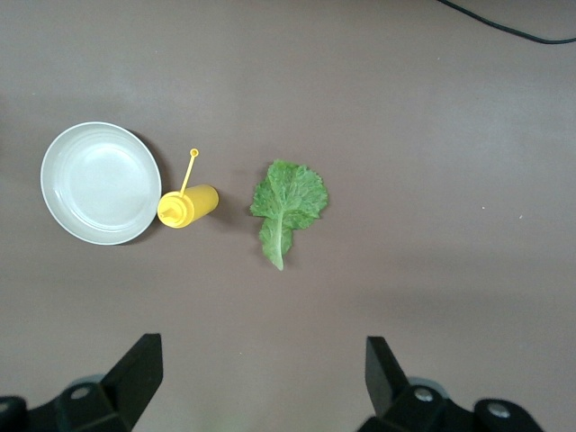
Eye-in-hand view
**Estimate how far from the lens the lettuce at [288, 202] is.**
558 mm

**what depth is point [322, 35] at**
537 mm

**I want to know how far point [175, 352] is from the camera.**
634 mm

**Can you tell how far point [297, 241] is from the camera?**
594 mm

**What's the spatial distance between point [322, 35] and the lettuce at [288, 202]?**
265 mm

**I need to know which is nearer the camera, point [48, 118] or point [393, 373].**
point [393, 373]

